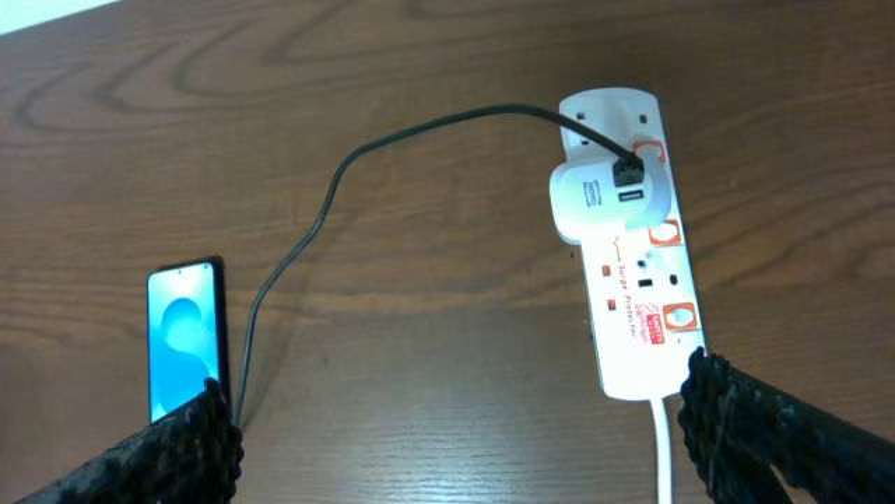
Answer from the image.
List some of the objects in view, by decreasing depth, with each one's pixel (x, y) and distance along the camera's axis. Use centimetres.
1. smartphone: [186, 329], 38.6 cm
2. white USB charger: [588, 195], 27.1 cm
3. white power strip: [625, 220], 26.5 cm

